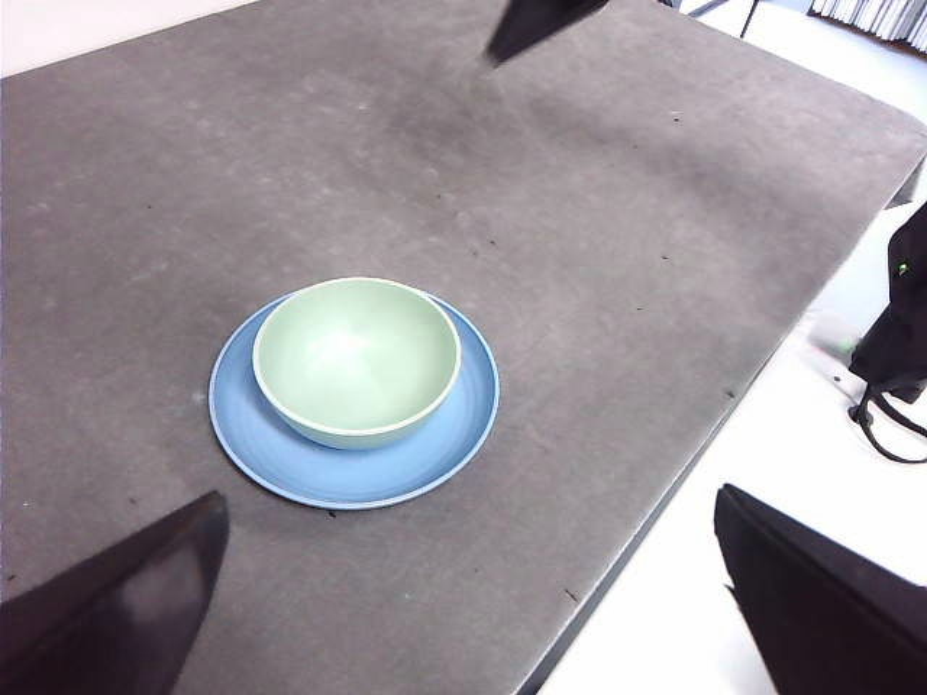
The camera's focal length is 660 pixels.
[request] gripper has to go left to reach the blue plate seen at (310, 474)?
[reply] Yes
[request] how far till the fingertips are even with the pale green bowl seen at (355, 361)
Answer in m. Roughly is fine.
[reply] Looks like 0.36 metres.
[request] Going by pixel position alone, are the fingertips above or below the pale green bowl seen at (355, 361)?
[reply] In the photo, the fingertips are below the pale green bowl seen at (355, 361).
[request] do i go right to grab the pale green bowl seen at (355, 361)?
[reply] No
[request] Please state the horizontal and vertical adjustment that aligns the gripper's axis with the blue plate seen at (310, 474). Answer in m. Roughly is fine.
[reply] To line the gripper up with the blue plate seen at (310, 474) in its own frame, it should move 0.11 metres to the left and 0.16 metres down.
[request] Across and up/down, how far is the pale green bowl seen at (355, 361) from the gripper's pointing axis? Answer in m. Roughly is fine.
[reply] Go 0.09 metres to the left and 0.11 metres down.
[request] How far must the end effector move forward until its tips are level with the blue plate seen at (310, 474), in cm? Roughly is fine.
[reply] It's 28 centimetres.
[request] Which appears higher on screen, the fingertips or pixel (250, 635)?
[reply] In the picture, the fingertips appear higher than pixel (250, 635).
